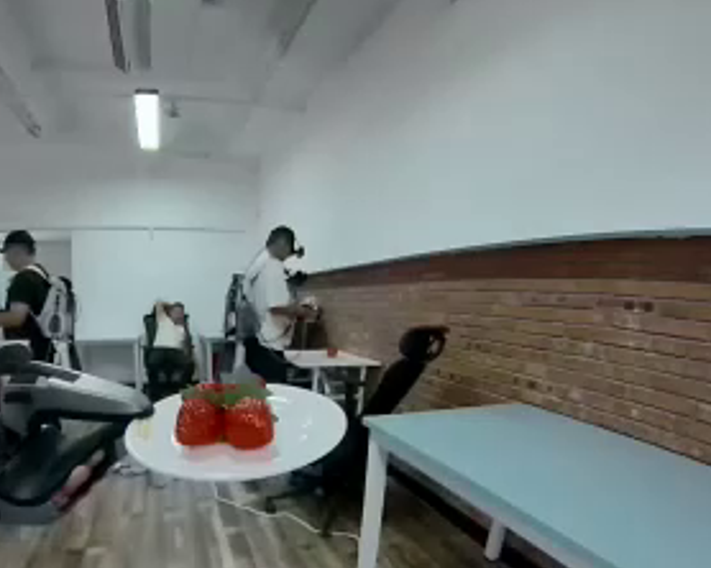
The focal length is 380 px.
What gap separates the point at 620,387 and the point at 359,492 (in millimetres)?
1471

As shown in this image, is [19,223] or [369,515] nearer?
[369,515]

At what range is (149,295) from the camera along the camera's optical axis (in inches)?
176.80

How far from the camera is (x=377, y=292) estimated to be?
2.764 meters

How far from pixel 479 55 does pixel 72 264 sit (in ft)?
15.267

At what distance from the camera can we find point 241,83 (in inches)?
134.81

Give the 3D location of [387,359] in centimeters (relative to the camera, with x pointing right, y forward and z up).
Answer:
(22.2, 259.2, -49.6)

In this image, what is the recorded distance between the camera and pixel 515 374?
65.99 inches

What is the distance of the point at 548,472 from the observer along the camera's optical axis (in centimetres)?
87.4

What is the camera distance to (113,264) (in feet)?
14.116

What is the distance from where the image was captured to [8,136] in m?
3.715

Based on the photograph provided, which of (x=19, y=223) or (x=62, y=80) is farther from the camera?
(x=19, y=223)

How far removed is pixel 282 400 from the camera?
0.940 ft

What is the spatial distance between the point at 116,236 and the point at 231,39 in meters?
2.834

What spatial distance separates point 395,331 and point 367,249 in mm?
578

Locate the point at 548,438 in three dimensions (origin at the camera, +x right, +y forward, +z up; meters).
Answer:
(0.626, 1.131, -0.452)

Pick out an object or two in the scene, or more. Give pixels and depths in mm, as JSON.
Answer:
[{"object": "plate", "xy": [290, 441], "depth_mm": 227}, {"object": "table", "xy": [602, 512], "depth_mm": 665}]
